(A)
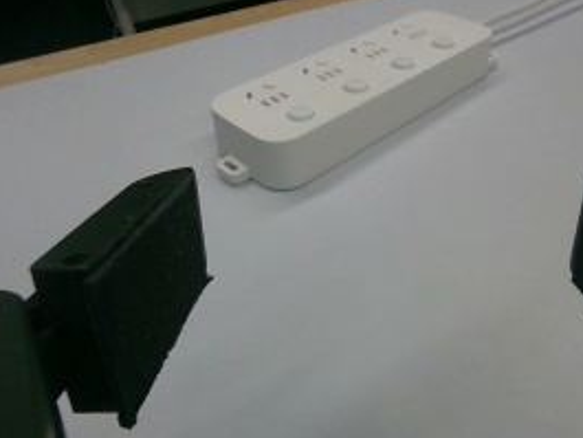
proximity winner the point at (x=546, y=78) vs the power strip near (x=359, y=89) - The power strip near (x=359, y=89).
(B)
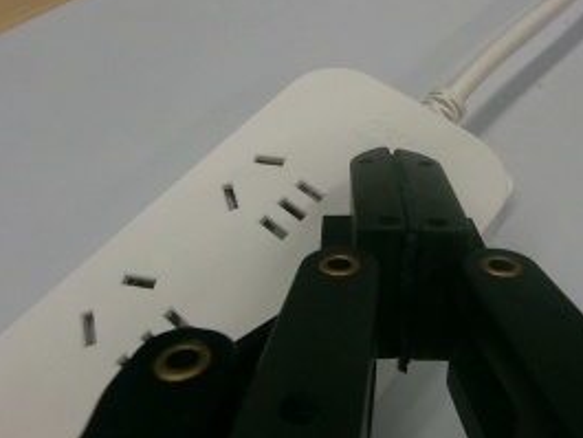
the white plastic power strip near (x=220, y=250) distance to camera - 11.4 cm.
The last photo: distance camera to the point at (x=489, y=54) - 15.1 cm.
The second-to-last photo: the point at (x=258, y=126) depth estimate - 25.6 cm.
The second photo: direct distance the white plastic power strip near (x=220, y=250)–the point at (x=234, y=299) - 1.3 cm.
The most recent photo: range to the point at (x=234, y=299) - 10.7 cm.
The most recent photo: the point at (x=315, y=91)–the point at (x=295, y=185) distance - 3.2 cm.
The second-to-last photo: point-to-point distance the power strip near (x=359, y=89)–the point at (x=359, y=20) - 18.7 cm.
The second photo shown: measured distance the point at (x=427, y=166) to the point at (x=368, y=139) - 2.5 cm.
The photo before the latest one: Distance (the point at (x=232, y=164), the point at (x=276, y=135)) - 3.9 cm.
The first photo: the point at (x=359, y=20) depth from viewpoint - 42.2 cm.
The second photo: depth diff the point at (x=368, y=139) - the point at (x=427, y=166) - 2.1 cm.
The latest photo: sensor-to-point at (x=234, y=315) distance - 10.5 cm.
